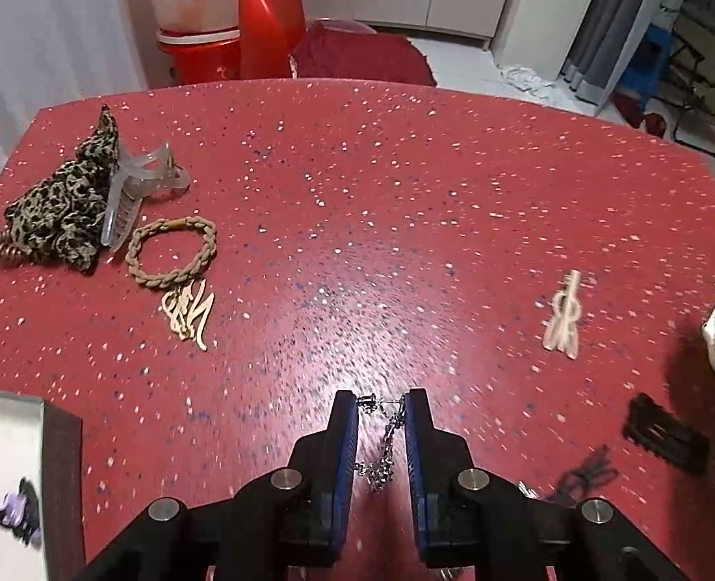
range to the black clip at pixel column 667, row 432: 6.9 inches
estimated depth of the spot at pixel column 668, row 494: 6.3 inches
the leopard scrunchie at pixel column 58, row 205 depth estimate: 7.8 inches
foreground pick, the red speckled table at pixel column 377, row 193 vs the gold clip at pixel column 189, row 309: the gold clip
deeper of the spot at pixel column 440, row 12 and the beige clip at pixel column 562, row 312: the spot at pixel column 440, row 12
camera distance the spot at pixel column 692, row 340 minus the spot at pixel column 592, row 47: -35.5 inches
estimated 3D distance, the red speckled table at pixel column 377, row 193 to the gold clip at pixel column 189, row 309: 5.3 inches
